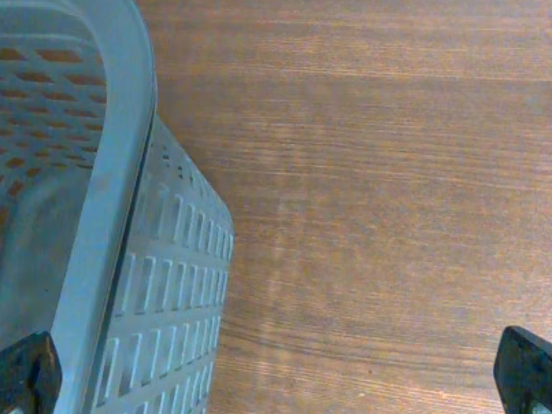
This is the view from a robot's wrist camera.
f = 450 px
| the grey perforated plastic basket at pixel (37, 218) distance from viewpoint | 0.452 m |
| the grey perforated plastic basket lateral displacement relative to the gripper | 0.250 m to the left |
